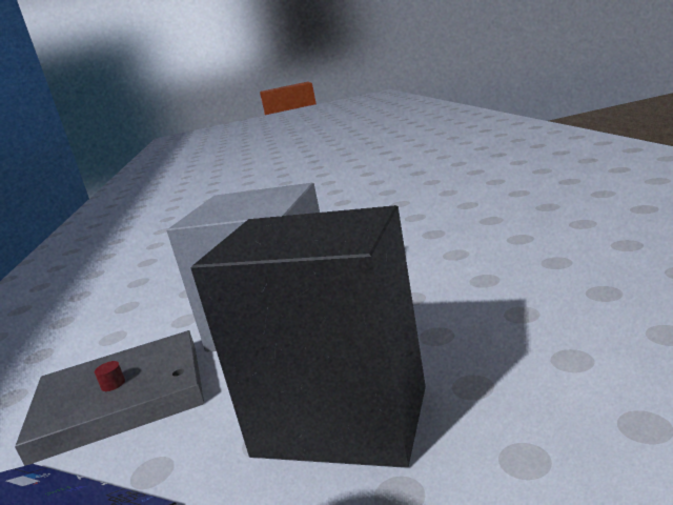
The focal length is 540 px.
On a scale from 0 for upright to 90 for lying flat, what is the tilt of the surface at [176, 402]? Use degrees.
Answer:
0
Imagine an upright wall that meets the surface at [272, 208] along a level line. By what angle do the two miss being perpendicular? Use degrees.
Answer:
0
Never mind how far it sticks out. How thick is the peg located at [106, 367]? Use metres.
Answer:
0.013
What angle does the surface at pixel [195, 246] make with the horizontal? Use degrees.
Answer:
90
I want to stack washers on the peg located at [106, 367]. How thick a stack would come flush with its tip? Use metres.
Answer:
0.011
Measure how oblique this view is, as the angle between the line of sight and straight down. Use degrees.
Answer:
69
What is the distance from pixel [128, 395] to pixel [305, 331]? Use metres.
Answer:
0.135
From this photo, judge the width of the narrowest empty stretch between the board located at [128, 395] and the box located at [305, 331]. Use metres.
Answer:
0.044
